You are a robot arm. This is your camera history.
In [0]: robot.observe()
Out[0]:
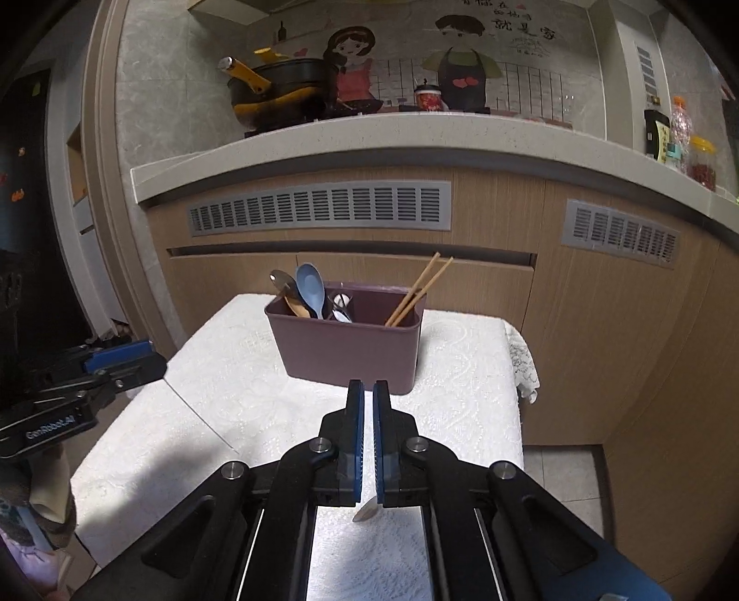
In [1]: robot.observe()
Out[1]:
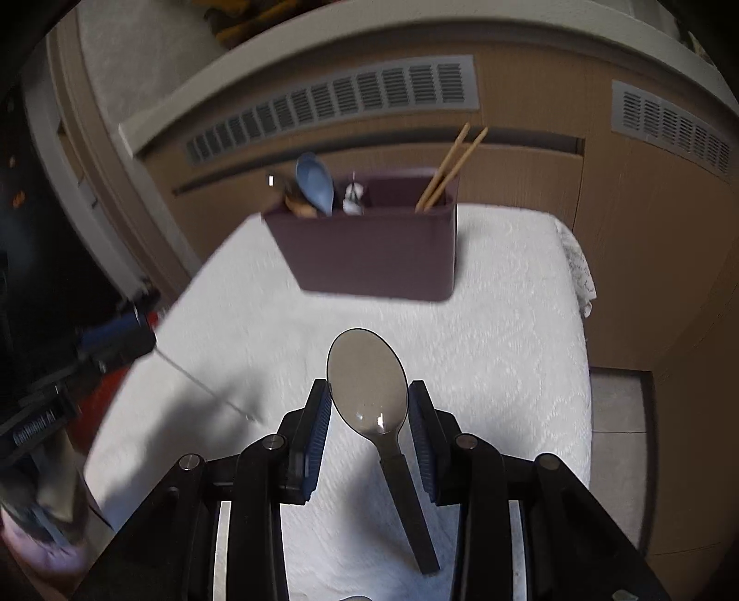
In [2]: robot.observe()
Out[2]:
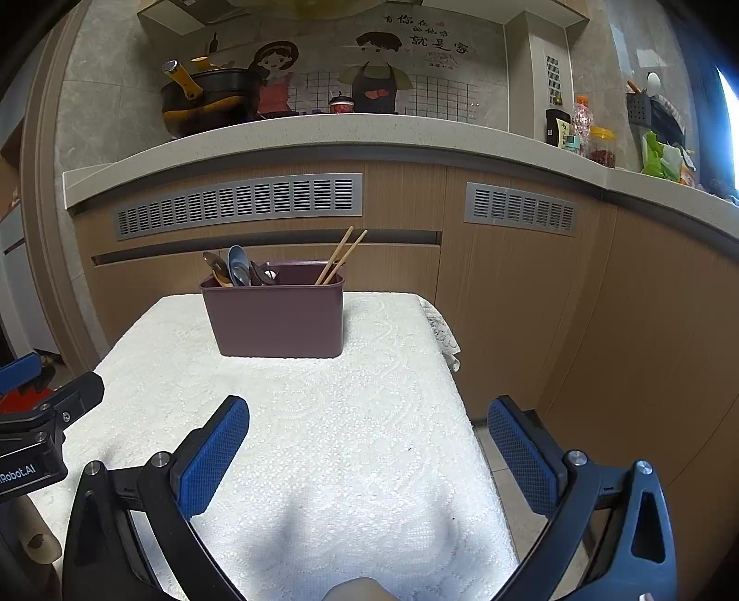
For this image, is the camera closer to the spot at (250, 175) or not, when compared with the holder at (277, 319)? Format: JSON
{"estimate": false}
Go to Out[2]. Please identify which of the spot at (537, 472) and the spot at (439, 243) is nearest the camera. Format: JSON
{"estimate": "spot at (537, 472)"}
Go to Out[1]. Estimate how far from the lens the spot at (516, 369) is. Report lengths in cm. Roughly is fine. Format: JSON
{"estimate_cm": 21}
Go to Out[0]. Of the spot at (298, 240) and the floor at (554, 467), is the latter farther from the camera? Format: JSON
{"estimate": true}
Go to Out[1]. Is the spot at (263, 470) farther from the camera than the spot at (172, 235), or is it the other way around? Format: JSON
{"estimate": "spot at (172, 235)"}
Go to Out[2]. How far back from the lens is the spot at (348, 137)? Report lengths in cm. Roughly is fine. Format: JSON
{"estimate_cm": 40}
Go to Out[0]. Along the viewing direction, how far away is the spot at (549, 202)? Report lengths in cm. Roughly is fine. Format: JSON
{"estimate_cm": 35}
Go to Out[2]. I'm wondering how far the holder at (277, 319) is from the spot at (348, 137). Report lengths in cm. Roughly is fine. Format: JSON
{"estimate_cm": 32}
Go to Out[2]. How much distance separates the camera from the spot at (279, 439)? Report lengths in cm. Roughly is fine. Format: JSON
{"estimate_cm": 25}
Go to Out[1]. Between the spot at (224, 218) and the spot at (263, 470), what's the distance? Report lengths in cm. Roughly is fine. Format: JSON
{"estimate_cm": 68}
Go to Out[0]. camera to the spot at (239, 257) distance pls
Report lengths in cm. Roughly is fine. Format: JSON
{"estimate_cm": 58}
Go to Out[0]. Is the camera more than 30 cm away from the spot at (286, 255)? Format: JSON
{"estimate": true}
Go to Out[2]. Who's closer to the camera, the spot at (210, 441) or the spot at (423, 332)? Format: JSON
{"estimate": "spot at (210, 441)"}
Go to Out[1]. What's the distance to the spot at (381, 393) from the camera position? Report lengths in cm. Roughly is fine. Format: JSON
{"estimate_cm": 13}
